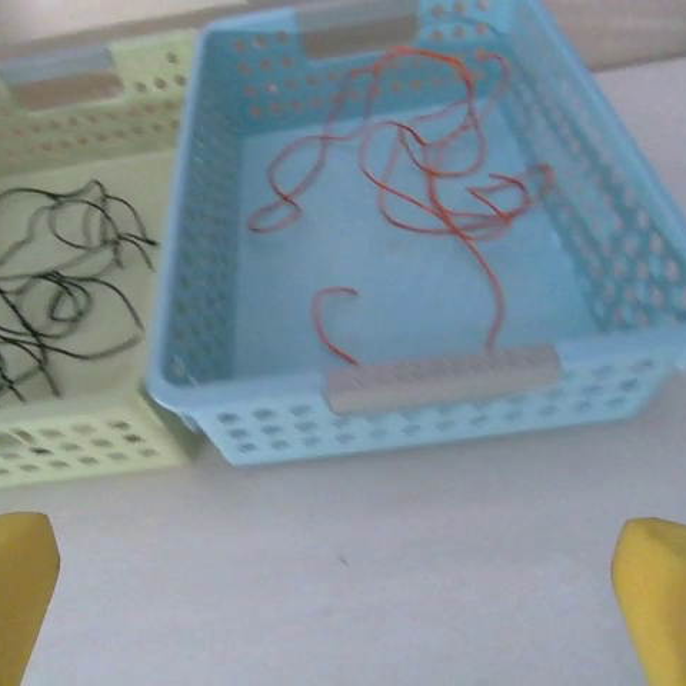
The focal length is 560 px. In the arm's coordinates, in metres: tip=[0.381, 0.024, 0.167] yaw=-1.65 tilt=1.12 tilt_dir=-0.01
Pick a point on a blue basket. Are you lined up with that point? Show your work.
Blue basket: pixel (619, 299)
Going straight down, the gripper lands at: (386, 667)
Offset right in the picture ~ 0.117 m
Offset up in the picture ~ 0.142 m
Picture right, in the arm's axes = (cos(yaw), sin(yaw)) = (cos(-1.65), sin(-1.65)) = (-0.079, -0.997)
Picture up, in the arm's axes = (-sin(yaw), cos(yaw)) = (0.997, -0.079)
Move = offset right * picture right + offset up * picture up = 0.117 * (-0.079, -0.997) + 0.142 * (0.997, -0.079) = (0.132, -0.128) m
New position = tip + move = (0.381, 0.024) + (0.132, -0.128) = (0.513, -0.104) m
Length of the move = sqrt(0.132**2 + (-0.128)**2) = 0.184 m
Lined up (within 0.02 m)? 0.184 >= 0.02, so no
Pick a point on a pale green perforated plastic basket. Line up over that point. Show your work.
Pale green perforated plastic basket: pixel (63, 120)
Going straight down, the gripper lands at: (386, 667)
Offset right in the picture ~ -0.214 m
Offset up in the picture ~ 0.344 m
Picture right, in the arm's axes = (cos(yaw), sin(yaw)) = (cos(-1.65), sin(-1.65)) = (-0.079, -0.997)
Picture up, in the arm's axes = (-sin(yaw), cos(yaw)) = (0.997, -0.079)
Move = offset right * picture right + offset up * picture up = -0.214 * (-0.079, -0.997) + 0.344 * (0.997, -0.079) = (0.360, 0.186) m
New position = tip + move = (0.381, 0.024) + (0.360, 0.186) = (0.741, 0.210) m
Length of the move = sqrt(0.360**2 + 0.186**2) = 0.405 m
Lined up before moving (within 0.02 m)? 0.405 >= 0.02, so no
